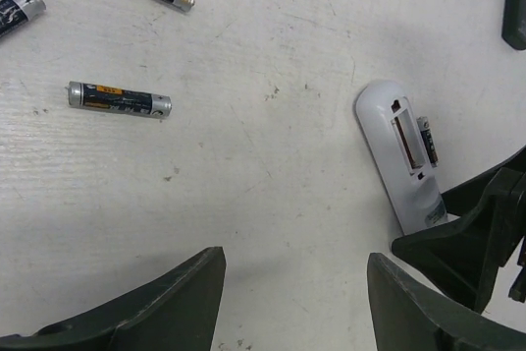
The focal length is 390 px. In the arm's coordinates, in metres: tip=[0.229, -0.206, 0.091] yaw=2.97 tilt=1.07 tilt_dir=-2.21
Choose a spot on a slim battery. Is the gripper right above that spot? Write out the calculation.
Slim battery: pixel (85, 96)
Where the gripper would land: (208, 247)
Error right in the picture ≈ -0.062 m
Error up in the picture ≈ 0.066 m
Picture right, in the arm's axes = (cos(yaw), sin(yaw)) = (cos(2.97), sin(2.97)) = (-0.985, 0.171)
Picture up, in the arm's axes = (-sin(yaw), cos(yaw)) = (-0.171, -0.985)
Move = error right · picture right + error up · picture up = -0.062 · (-0.985, 0.171) + 0.066 · (-0.171, -0.985) = (0.050, -0.076) m
New position = tip + move = (0.229, -0.206) + (0.050, -0.076) = (0.279, -0.282) m
Length of the move = √(0.050² + (-0.076)²) = 0.091 m
Lined up (within 0.02 m)? 0.091 ≥ 0.02, so no
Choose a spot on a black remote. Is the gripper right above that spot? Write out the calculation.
Black remote: pixel (517, 14)
Where the gripper would land: (208, 247)
Error right in the picture ≈ 0.323 m
Error up in the picture ≈ 0.229 m
Picture right, in the arm's axes = (cos(yaw), sin(yaw)) = (cos(2.97), sin(2.97)) = (-0.985, 0.171)
Picture up, in the arm's axes = (-sin(yaw), cos(yaw)) = (-0.171, -0.985)
Move = error right · picture right + error up · picture up = 0.323 · (-0.985, 0.171) + 0.229 · (-0.171, -0.985) = (-0.357, -0.170) m
New position = tip + move = (0.229, -0.206) + (-0.357, -0.170) = (-0.128, -0.376) m
Length of the move = √((-0.357)² + (-0.170)²) = 0.395 m
Lined up (within 0.02 m)? 0.395 ≥ 0.02, so no
